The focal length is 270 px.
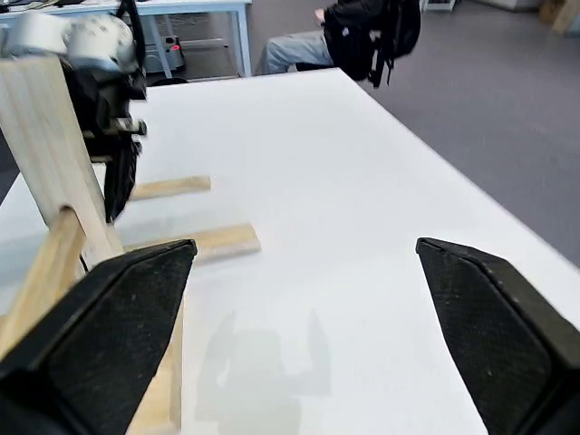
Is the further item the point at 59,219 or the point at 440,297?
the point at 59,219

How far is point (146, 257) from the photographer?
75mm

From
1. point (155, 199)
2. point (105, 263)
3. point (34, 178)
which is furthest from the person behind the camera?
point (155, 199)

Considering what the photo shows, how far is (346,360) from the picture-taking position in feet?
0.838

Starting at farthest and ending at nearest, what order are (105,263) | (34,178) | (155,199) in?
(155,199)
(34,178)
(105,263)

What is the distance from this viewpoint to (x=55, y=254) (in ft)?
0.670

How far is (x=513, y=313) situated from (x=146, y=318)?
8.8 centimetres

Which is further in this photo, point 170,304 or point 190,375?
point 190,375

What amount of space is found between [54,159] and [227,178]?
25.3cm

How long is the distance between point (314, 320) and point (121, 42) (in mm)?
339

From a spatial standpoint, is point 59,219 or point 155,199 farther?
point 155,199

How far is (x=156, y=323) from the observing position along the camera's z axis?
0.078m

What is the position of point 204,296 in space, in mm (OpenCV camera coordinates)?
(-106, 72, 298)

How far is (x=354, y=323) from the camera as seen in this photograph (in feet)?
0.921

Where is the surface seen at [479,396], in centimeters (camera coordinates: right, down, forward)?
(4.4, 4.1, 6.8)

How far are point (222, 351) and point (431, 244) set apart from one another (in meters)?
0.233

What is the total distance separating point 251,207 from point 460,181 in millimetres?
352

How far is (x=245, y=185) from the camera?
0.441 m

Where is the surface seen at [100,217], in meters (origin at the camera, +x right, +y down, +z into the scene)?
(-0.181, -0.012, 0.247)

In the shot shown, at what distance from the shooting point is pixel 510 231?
383mm

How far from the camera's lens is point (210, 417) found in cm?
22.5

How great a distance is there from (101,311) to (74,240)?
0.215 meters

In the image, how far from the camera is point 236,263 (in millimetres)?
331
